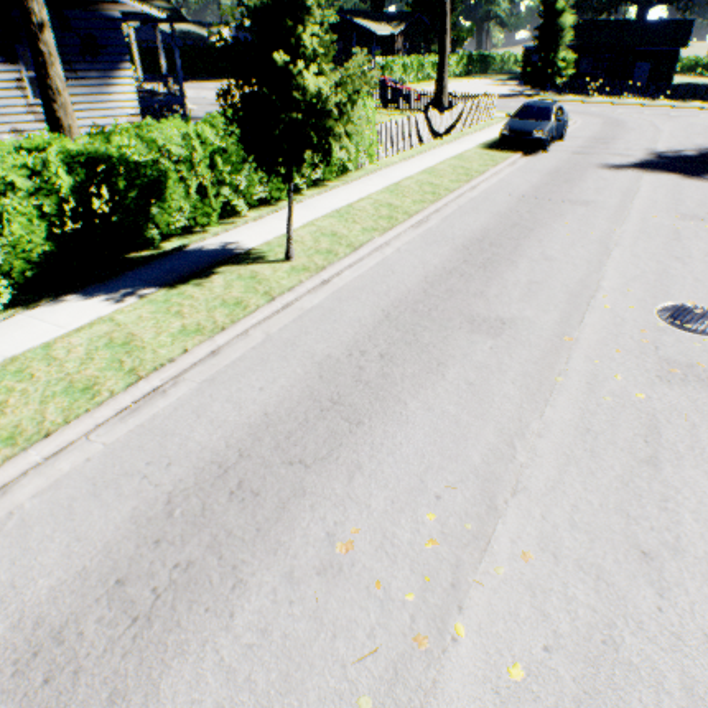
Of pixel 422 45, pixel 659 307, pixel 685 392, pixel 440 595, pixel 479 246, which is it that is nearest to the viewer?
pixel 440 595

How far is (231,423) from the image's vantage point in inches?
240

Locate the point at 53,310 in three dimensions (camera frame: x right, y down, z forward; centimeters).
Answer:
(-462, -70, 845)

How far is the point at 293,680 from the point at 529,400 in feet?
13.1

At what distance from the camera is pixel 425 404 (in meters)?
6.30

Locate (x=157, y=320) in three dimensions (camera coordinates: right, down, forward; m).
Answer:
(-2.92, -0.53, 8.09)

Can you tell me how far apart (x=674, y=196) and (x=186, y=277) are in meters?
13.3

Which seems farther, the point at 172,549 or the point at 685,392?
the point at 685,392

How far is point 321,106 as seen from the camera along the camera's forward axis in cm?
868

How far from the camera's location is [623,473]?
5.22 metres

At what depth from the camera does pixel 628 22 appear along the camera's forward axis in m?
48.6

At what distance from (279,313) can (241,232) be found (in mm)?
3915

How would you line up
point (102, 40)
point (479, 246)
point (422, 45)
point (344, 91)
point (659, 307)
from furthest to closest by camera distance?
1. point (422, 45)
2. point (102, 40)
3. point (479, 246)
4. point (344, 91)
5. point (659, 307)

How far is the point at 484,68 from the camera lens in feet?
220

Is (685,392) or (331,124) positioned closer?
(685,392)

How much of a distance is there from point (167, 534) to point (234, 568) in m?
0.76

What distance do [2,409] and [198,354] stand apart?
221 centimetres

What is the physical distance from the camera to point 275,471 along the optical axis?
5418 mm

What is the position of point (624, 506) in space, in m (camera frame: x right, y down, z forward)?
(2.56, 1.42, 4.86)

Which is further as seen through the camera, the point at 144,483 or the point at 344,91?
the point at 344,91

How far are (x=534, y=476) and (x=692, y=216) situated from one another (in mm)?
11070

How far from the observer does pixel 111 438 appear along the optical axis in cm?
595

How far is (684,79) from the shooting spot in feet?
196
